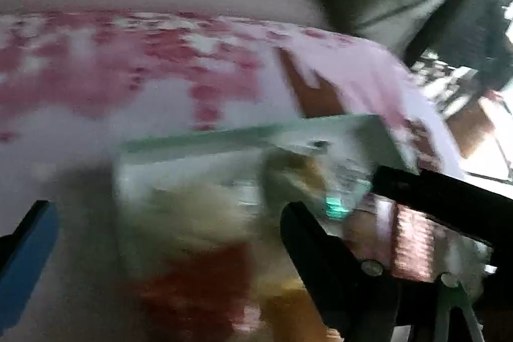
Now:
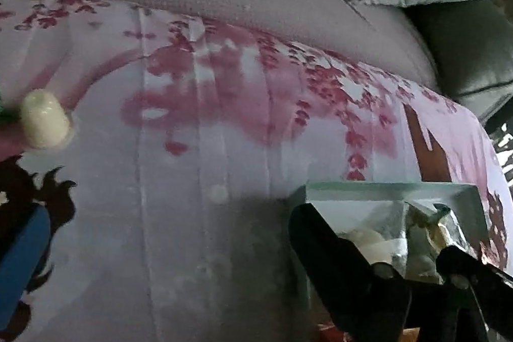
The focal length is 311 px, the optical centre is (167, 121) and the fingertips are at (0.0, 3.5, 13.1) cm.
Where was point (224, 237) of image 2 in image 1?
[54, 211]
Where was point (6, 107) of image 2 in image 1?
out of view
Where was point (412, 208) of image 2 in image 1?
[281, 151]
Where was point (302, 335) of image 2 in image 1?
[135, 300]
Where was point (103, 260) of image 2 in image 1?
out of view
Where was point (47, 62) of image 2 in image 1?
out of view
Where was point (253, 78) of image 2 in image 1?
[84, 56]
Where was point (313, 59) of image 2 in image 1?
[157, 24]
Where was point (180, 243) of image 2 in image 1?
[11, 221]
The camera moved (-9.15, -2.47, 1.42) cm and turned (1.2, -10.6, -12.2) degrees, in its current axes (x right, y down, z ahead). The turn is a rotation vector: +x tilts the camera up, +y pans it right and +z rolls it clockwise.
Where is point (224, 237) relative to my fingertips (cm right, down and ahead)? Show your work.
Same point in image 1: (54, 211)
Lens distortion: too large to triangulate
Estimated depth: about 19.7 cm
Right of the camera: about 3.9 cm
Down from the camera: about 7.8 cm
Offset = (right, down, depth) - fingertips = (3.9, 7.8, 19.7) - (0.0, 3.5, 13.1) = (3.9, 4.3, 6.6) cm
Is that point where the fingertips would close? no
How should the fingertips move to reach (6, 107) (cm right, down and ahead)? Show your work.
Same point in image 1: out of view, so can't triangulate
Estimated depth: about 22.5 cm
Right of the camera: about -12.8 cm
Down from the camera: about -1.1 cm
Offset = (right, down, depth) - fingertips = (-12.8, -1.1, 22.5) - (0.0, 3.5, 13.1) = (-12.8, -4.6, 9.4) cm
Is that point where the fingertips would close? no
